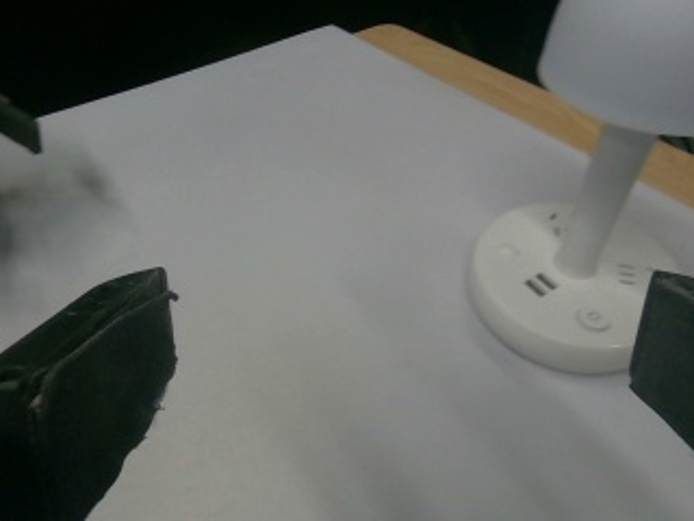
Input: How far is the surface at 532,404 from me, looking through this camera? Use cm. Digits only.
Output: 24.7
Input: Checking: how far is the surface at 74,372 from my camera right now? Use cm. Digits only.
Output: 6.1
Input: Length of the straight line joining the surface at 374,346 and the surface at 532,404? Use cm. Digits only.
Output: 9.1
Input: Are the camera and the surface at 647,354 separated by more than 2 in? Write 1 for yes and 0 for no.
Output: 1
